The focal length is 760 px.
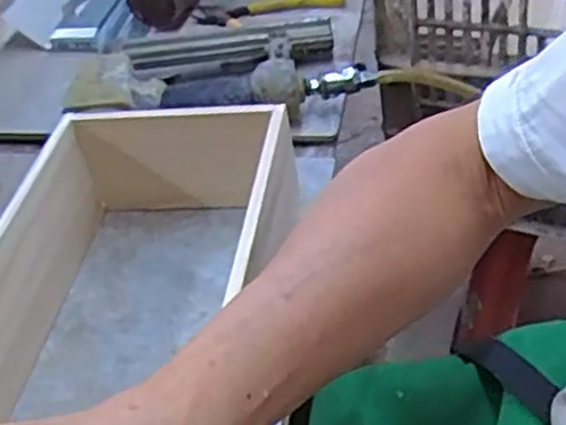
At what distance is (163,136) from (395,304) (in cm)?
28.3

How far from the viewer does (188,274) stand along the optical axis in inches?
21.66

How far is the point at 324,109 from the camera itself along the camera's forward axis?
66.5 cm

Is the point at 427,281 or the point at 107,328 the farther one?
the point at 107,328

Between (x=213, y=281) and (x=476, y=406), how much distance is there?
19.7 cm

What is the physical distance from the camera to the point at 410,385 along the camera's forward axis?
0.518 metres

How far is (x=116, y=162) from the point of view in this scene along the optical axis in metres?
0.577

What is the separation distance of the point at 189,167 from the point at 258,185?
127mm

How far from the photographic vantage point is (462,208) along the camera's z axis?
34.3 cm

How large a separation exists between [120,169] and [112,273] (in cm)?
8.0

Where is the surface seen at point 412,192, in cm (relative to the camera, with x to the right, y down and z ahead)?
(5.7, -0.9, 33.1)

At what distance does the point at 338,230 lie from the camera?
1.044ft

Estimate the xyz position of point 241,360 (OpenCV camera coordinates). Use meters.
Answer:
(-0.014, 0.051, 0.262)

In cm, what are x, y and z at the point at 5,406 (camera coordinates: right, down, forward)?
(-16.9, 11.8, 47.1)

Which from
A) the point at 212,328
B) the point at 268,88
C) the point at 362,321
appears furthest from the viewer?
the point at 268,88

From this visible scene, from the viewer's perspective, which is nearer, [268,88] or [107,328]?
[107,328]

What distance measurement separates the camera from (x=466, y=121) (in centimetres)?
36.7

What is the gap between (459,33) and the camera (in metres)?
0.706

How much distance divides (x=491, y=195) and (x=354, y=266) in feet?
0.286

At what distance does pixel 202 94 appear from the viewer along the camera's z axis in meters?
0.651

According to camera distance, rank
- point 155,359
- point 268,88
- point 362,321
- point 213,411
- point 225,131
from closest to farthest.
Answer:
point 213,411 < point 362,321 < point 155,359 < point 225,131 < point 268,88

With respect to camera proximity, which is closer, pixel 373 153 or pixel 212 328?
pixel 212 328

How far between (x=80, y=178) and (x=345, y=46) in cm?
30.1
